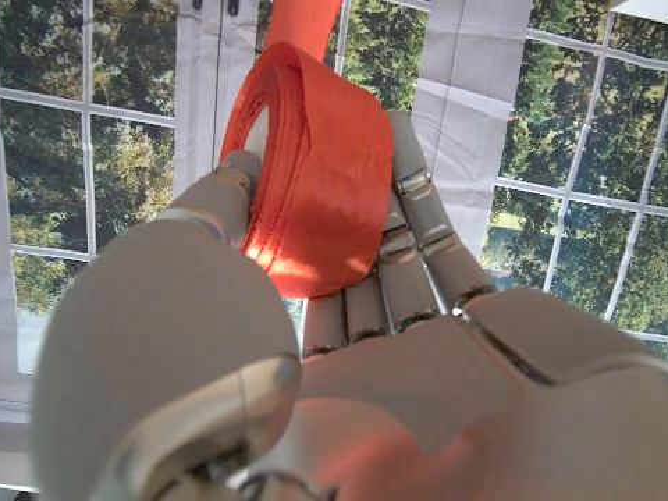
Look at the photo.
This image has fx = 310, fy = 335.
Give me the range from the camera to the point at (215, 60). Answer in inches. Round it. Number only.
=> 16
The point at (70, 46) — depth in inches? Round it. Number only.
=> 16
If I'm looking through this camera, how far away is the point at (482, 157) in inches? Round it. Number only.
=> 19
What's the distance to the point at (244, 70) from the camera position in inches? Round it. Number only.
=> 17
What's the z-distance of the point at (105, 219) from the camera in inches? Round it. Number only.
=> 18
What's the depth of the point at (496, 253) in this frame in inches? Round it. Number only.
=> 20
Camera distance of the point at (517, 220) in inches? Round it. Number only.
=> 20
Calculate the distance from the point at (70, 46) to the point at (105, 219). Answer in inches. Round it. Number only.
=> 8
